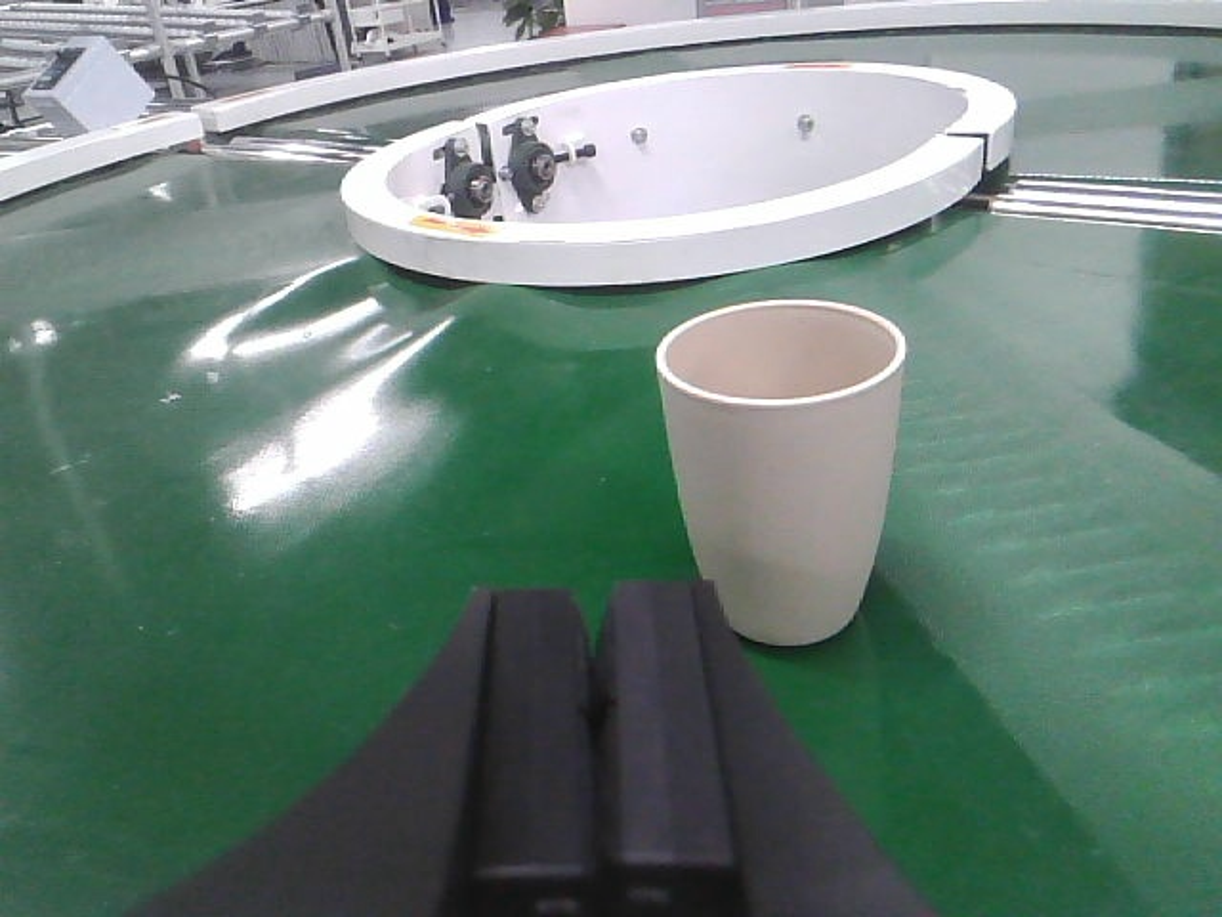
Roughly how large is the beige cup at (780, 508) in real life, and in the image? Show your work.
True span: about 11.8 cm
Endpoints: (780, 300), (780, 644)
Span in the image = 644 - 300 = 344 px
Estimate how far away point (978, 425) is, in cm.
43.4
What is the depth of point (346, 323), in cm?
63.9
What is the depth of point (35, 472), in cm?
50.1
